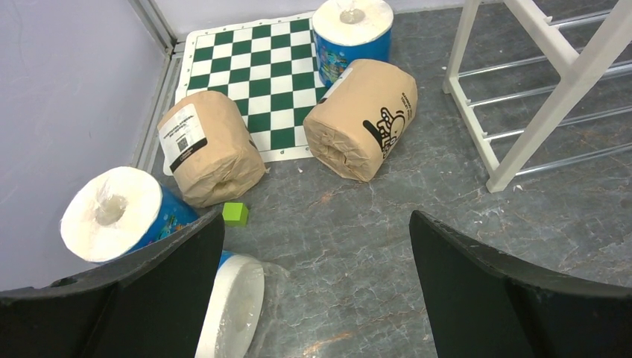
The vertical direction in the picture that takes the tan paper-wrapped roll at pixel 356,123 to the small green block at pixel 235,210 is down.
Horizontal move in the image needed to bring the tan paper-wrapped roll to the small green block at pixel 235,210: left.
